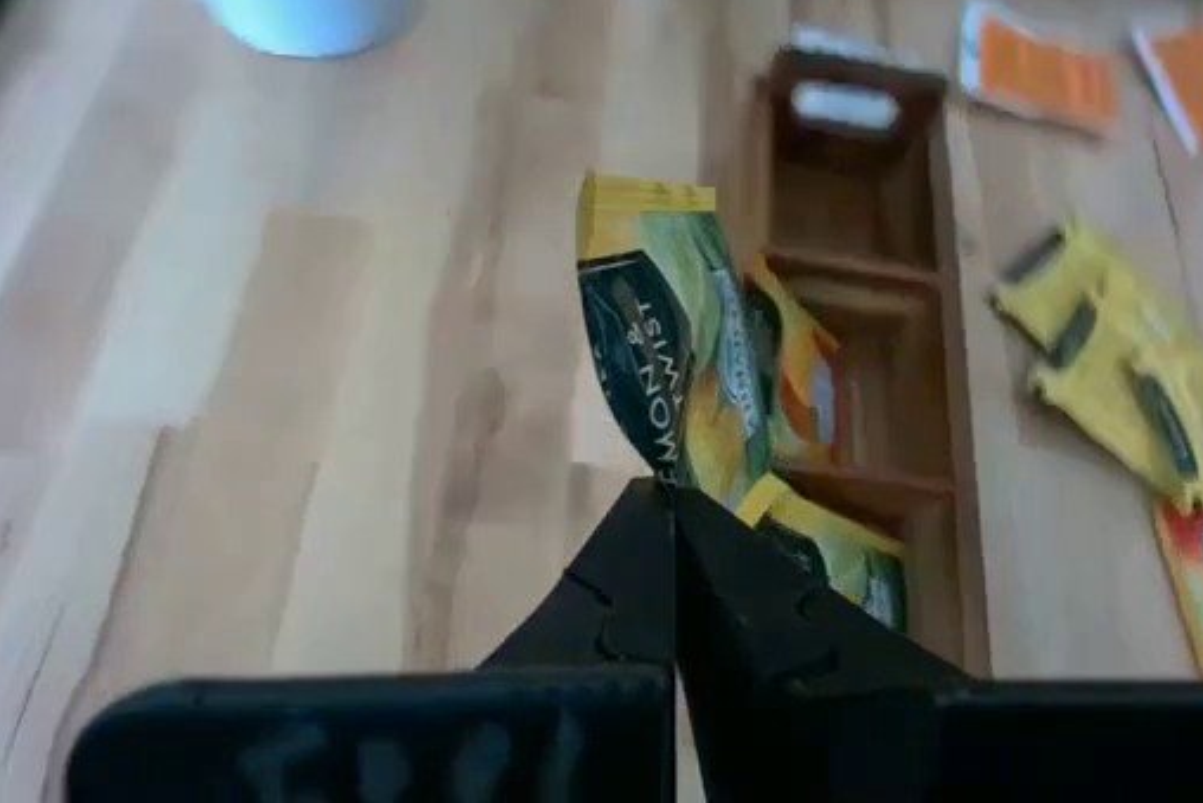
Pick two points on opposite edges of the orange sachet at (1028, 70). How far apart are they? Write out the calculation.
Real size ~ 8.5 cm
Opposite edges: (961, 39), (1116, 112)
Size in pixels = sqrt((1116 - 961)**2 + (112 - 39)**2) = 171 px
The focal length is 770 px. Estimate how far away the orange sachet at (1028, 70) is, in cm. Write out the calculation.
Depth = focal length * real size / size in pixels = 770 * 8.5 / 171 = 38.3 cm
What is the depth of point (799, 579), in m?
0.08
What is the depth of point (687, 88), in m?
0.37
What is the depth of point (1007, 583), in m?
0.28
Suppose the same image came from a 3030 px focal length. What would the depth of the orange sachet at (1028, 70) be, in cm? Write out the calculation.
Depth = focal length * real size / size in pixels = 3030 * 8.5 / 171 = 150.6 cm
